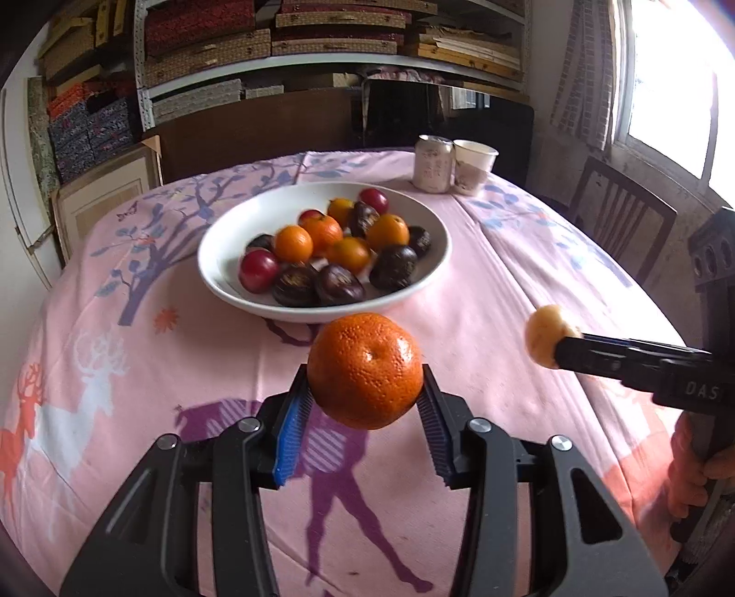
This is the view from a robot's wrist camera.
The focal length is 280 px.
> To make the orange fruit located at 363,365 as far from the camera as the paper cup, which way would the orange fruit located at 363,365 need to move, toward the camera or away from the camera?
away from the camera
> Project the centers of the paper cup and the red fruit located at 258,268 onto the image's horizontal axis. Which end of the resulting interval, right or left, comes from the red fruit located at 258,268?
left
> Would pushing the paper cup away from the red fruit located at 258,268 send it rightward in this image?
yes
> Suppose we store range-from-camera for the paper cup and the orange fruit located at 363,365. Which gets the maximum of the two ranges, the paper cup or the orange fruit located at 363,365?
the paper cup
> A scanner reads this picture one horizontal line at a time, beginning with the bottom line. Which of the paper cup or the orange fruit located at 363,365 does it reach first?
the orange fruit
